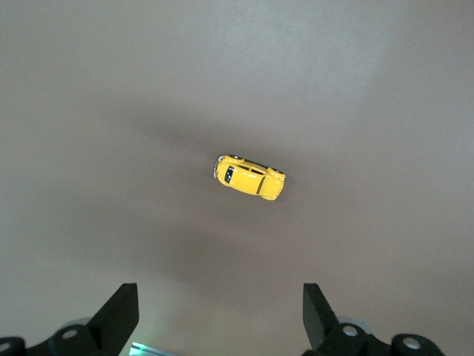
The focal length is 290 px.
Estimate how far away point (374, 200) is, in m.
0.464
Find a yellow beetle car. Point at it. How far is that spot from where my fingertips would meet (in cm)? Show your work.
Where the fingertips would meet: at (221, 289), depth ≈ 16.4 cm
Yellow beetle car: at (249, 177), depth ≈ 41.9 cm
Forward = object depth - fingertip depth = 41.9 - 16.4 = 25.5 cm
Right of the fingertips ≈ 2.5 cm
Down from the fingertips ≈ -6.7 cm
Total distance = √(forward² + right² + down²) = √(25.5² + 2.5² + (-6.7)²) = 26.5 cm
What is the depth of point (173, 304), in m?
0.545
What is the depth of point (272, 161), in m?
0.449
